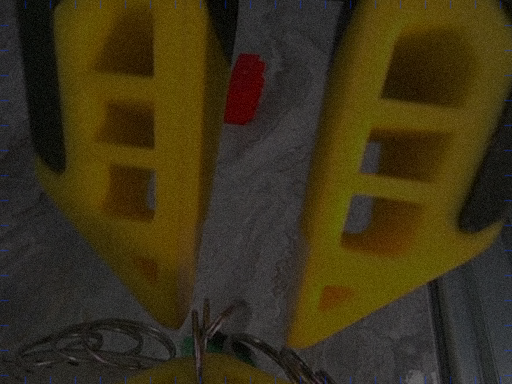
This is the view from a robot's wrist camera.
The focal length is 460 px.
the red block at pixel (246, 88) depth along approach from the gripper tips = 31.9 cm
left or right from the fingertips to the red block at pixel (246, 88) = Right
